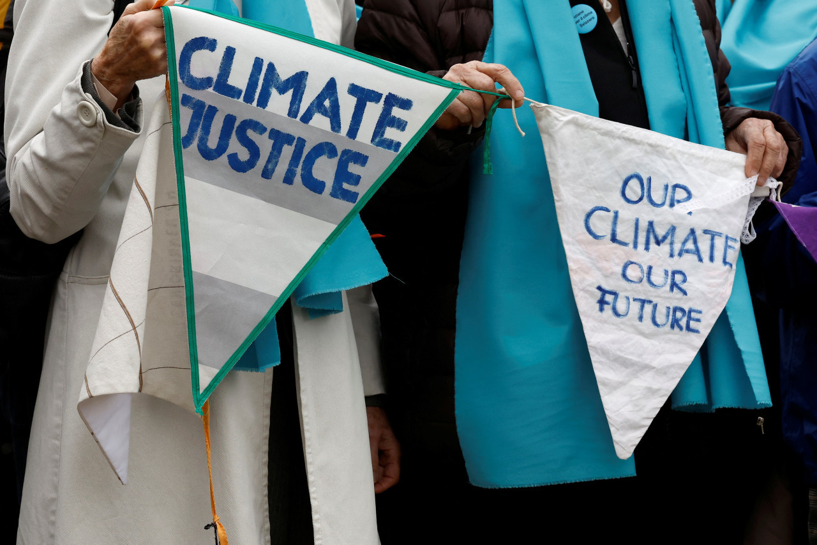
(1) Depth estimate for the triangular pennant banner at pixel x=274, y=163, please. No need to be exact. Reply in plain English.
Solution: From the lens, the triangular pennant banner at pixel x=274, y=163 is about 1.3 m away.
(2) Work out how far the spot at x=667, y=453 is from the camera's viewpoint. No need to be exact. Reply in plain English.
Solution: The spot at x=667, y=453 has a depth from the camera of 1.6 m.
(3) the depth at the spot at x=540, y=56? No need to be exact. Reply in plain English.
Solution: The spot at x=540, y=56 lies at roughly 1.6 m from the camera.
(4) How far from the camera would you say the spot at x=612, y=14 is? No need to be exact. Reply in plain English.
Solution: Seen from the camera, the spot at x=612, y=14 lies at a depth of 1.7 m.
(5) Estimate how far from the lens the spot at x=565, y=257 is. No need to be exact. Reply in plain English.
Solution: The distance from the camera to the spot at x=565, y=257 is 1.5 m.
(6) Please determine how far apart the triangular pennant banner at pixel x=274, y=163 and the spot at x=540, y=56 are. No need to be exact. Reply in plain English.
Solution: From the triangular pennant banner at pixel x=274, y=163 to the spot at x=540, y=56 it is 0.5 m.
